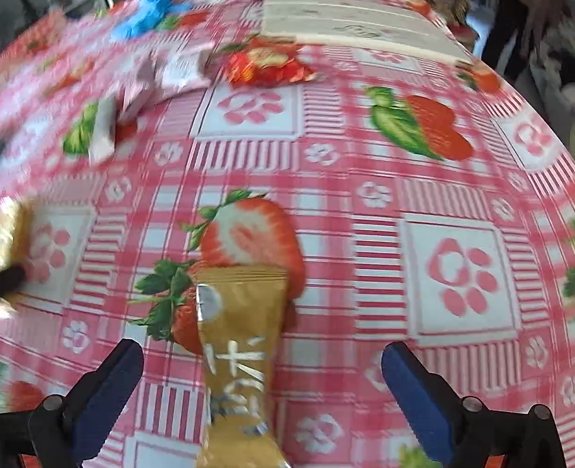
| spatial distance point column 468, row 288 to point column 364, row 24 (centimetres) | 30.6 |
| the gold snack bar at column 242, row 370 observed depth (centimetres) | 9.7 |
| pink packet position in the image | column 140, row 90 |
| straight-line distance point column 154, row 305 to point column 91, row 96 (centimetres) | 23.9 |
| camera range to the red snack bag (centimetres) | 17.3 |
